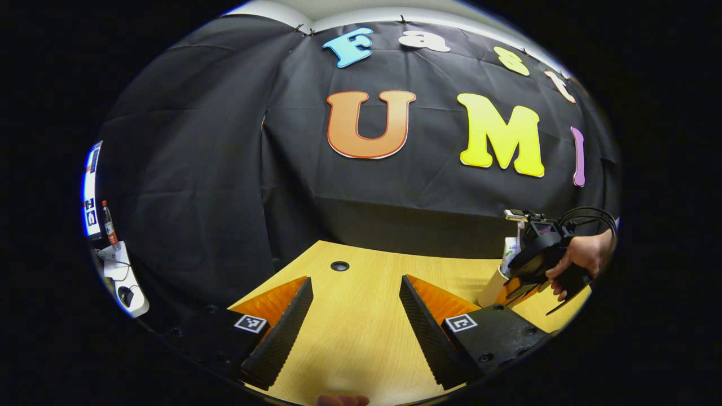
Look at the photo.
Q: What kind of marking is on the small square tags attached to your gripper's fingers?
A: Black-and-white square marker codes
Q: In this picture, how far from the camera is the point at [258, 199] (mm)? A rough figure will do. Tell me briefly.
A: 556mm, roughly.
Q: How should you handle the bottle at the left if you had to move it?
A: Grip it gently and keep it upright
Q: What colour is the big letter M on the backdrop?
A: Bright yellow
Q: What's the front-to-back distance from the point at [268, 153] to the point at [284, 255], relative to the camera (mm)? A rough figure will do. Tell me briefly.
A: 125mm behind.
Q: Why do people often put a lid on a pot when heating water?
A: A lid keeps the heat in, so the water boils sooner.
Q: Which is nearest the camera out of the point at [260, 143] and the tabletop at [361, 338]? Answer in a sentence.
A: The closer one is the tabletop at [361, 338].
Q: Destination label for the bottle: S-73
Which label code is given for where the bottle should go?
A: The bottle should go to S-73.
